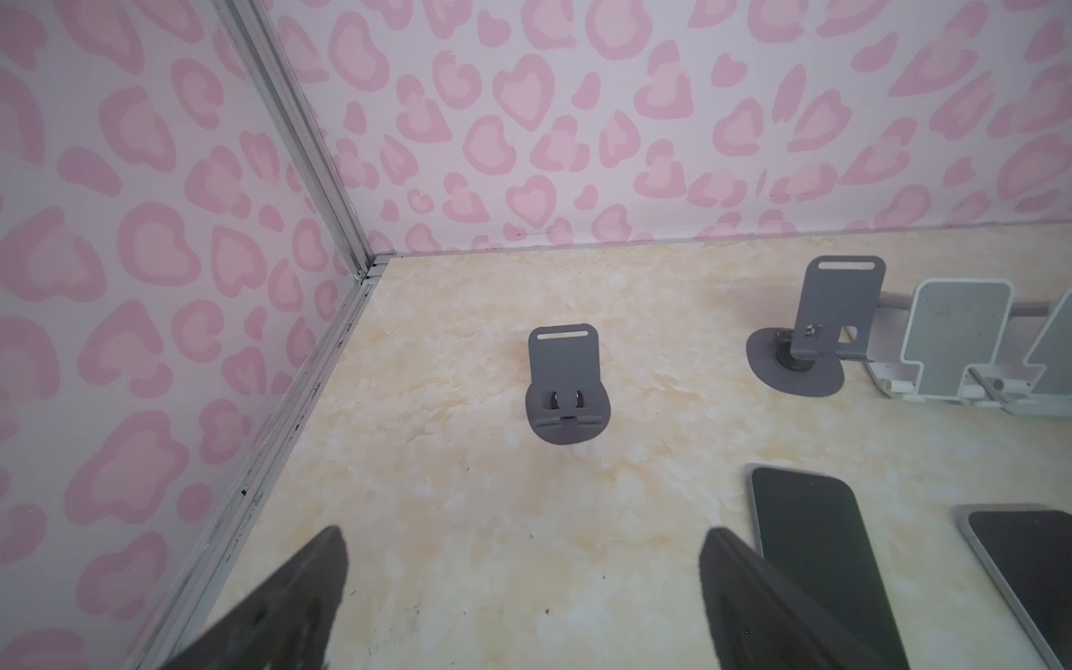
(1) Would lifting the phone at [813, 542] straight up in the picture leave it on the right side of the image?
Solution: yes
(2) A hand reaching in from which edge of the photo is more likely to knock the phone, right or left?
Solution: right
